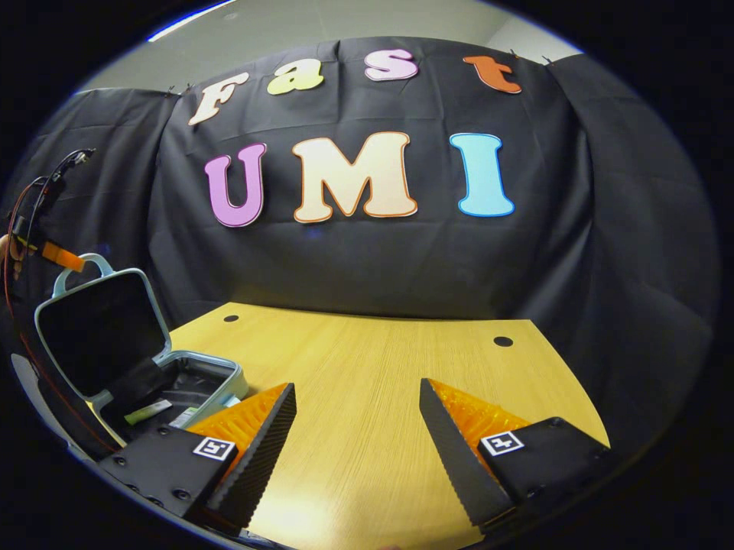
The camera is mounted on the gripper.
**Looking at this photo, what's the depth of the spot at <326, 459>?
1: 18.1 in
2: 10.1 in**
2

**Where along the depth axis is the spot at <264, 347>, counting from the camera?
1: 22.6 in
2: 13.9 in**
1

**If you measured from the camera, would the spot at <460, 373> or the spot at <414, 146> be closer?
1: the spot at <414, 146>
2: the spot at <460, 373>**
2

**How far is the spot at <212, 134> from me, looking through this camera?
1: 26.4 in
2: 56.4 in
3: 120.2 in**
1

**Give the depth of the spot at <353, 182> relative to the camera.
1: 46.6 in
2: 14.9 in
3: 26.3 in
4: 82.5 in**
3

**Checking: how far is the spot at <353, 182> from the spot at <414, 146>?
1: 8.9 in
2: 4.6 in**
1

